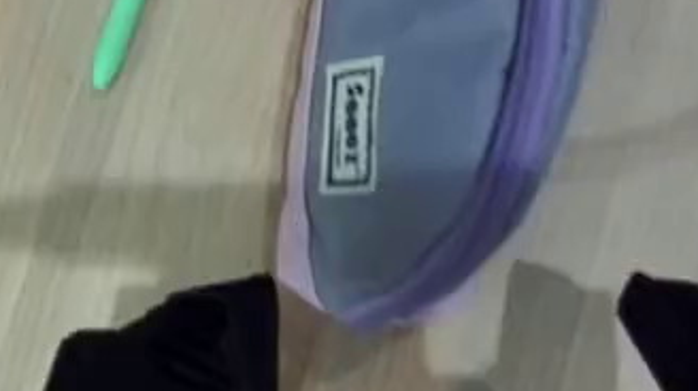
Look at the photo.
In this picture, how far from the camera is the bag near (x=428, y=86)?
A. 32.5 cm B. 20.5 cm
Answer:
B
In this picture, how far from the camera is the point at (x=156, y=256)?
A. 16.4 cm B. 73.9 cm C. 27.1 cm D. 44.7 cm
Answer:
C
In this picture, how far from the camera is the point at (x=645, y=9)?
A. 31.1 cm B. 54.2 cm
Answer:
A
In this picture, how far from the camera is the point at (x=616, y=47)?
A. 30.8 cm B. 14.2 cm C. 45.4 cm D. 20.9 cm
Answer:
A
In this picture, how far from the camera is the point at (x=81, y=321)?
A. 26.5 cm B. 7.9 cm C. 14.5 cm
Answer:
A
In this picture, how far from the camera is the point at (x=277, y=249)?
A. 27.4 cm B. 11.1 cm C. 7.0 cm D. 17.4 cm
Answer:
A
